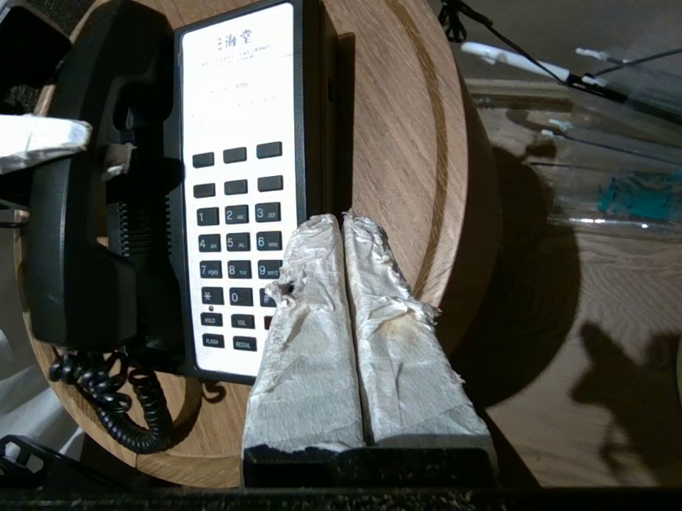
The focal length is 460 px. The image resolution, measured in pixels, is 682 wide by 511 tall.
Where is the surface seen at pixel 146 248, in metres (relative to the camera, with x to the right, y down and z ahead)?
(-0.119, -0.005, 0.270)

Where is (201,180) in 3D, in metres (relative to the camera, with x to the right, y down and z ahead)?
(-0.082, -0.044, 0.260)

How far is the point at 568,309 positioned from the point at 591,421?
6.84 inches

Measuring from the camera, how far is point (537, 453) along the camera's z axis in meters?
0.762

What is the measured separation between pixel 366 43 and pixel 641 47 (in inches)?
16.10

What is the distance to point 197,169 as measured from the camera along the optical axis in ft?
0.856

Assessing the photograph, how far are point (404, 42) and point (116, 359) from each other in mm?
247

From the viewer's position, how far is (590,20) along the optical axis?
52.6cm

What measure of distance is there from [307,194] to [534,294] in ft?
2.070

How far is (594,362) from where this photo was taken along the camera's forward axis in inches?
28.69

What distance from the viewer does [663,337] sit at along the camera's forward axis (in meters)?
0.692

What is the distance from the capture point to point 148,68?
0.257m

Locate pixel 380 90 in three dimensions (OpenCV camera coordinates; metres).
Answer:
(0.022, -0.096, 0.269)

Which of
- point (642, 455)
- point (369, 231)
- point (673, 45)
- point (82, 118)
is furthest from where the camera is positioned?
point (642, 455)

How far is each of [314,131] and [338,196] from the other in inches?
1.97

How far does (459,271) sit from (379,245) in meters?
0.149

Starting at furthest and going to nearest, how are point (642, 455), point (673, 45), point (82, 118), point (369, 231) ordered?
1. point (642, 455)
2. point (673, 45)
3. point (82, 118)
4. point (369, 231)

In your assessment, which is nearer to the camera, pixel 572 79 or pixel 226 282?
pixel 226 282

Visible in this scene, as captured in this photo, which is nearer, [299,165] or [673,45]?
[299,165]

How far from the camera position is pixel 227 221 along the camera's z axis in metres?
0.253

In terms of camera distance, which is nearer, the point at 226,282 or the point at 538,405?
the point at 226,282

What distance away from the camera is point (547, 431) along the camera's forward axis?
2.478 feet

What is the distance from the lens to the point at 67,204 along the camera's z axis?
8.63 inches
